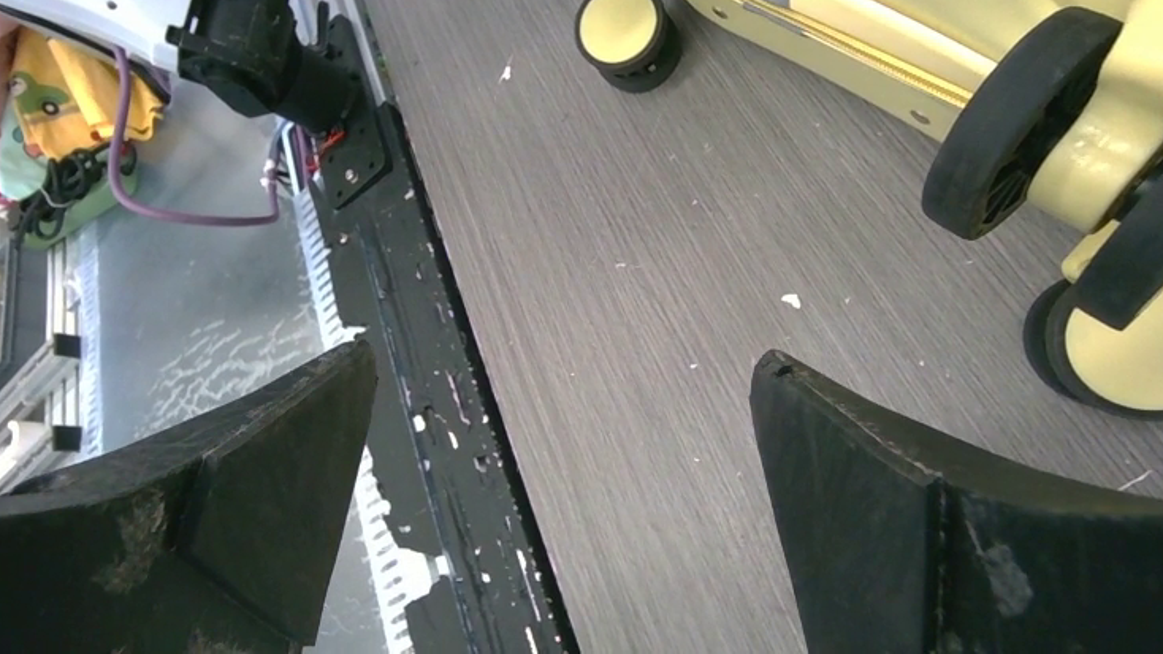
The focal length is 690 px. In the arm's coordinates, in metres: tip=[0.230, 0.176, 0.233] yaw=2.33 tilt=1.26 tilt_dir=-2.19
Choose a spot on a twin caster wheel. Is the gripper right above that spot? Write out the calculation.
Twin caster wheel: at (1143, 306)
Where the gripper would land: (799, 450)
Offset right in the picture ≈ 0.109 m
Offset up in the picture ≈ 0.008 m
Picture right, in the arm's axes = (cos(yaw), sin(yaw)) = (cos(2.33), sin(2.33)) = (-0.688, 0.725)
Picture up, in the arm's axes = (-sin(yaw), cos(yaw)) = (-0.725, -0.688)
Move = offset right · picture right + offset up · picture up = 0.109 · (-0.688, 0.725) + 0.008 · (-0.725, -0.688) = (-0.081, 0.074) m
New position = tip + move = (0.230, 0.176) + (-0.081, 0.074) = (0.149, 0.250) m
Distance to move = √((-0.081)² + 0.074²) = 0.110 m
Lined up (within 0.02 m)? 0.110 ≥ 0.02, so no
